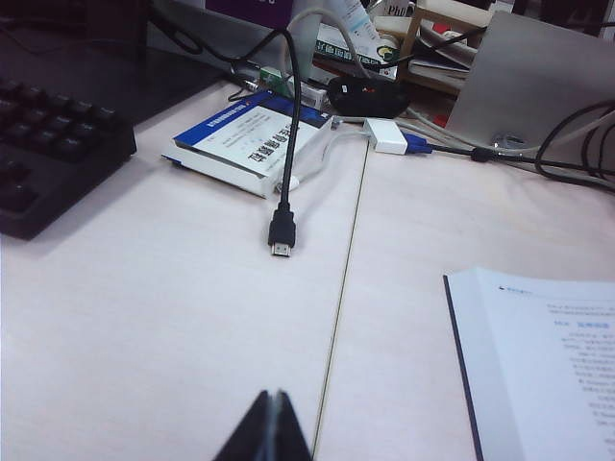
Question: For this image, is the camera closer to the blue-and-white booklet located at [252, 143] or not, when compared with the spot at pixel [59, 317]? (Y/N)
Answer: N

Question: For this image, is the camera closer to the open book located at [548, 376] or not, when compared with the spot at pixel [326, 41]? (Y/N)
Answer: Y

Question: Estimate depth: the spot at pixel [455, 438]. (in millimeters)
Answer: 240

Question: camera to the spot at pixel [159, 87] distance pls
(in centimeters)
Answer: 49.2

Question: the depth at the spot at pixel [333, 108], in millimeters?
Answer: 569

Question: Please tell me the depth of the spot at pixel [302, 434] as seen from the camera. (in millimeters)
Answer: 222

